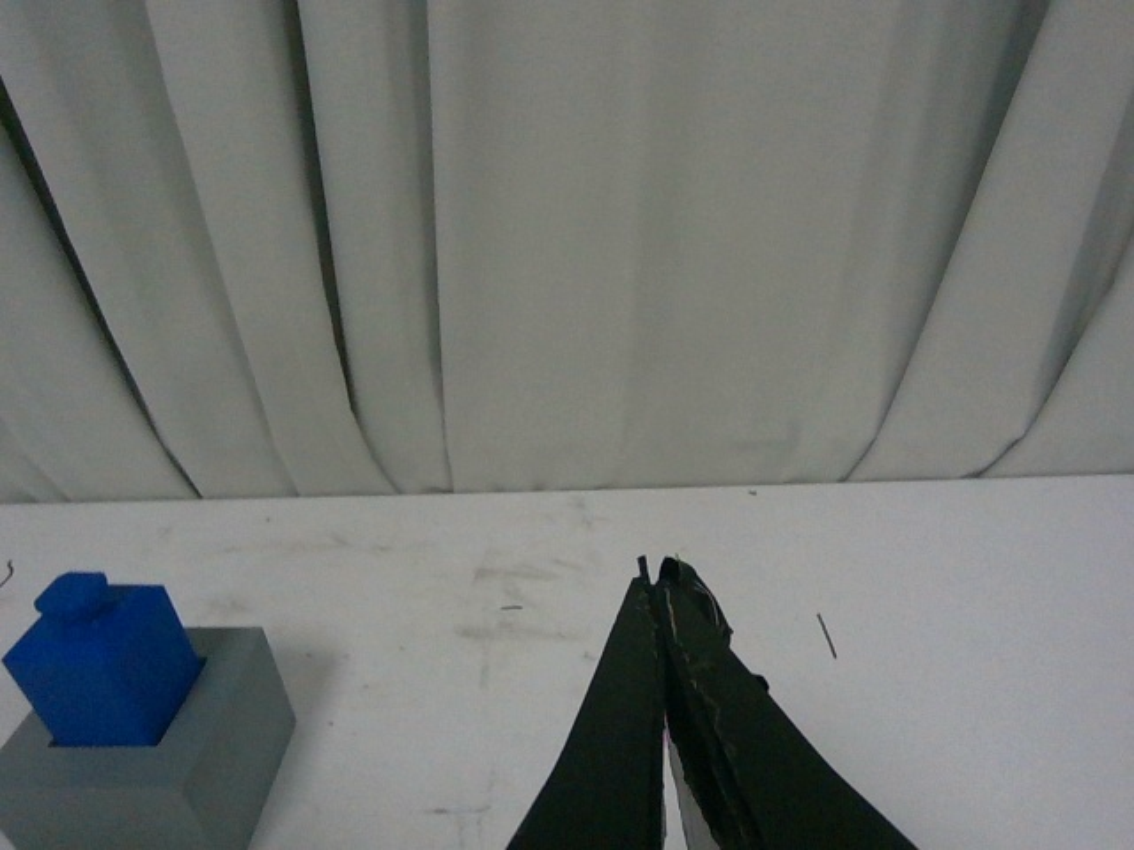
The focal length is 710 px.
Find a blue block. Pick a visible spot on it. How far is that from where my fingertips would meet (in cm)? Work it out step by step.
Where the fingertips would meet: pixel (623, 591), depth: about 10.0 cm
Blue block: pixel (100, 663), depth: about 27.7 cm
Forward = object depth - fingertip depth = 27.7 - 10.0 = 17.7 cm
Right of the fingertips: about -19.4 cm
Down from the fingertips: about 6.9 cm
Distance = sqrt(forward^2 + right^2 + down^2) = sqrt(17.7^2 + (-19.4)^2 + 6.9^2) = 27.2 cm
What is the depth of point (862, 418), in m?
0.55
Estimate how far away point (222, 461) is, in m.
0.56
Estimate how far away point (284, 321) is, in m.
0.46
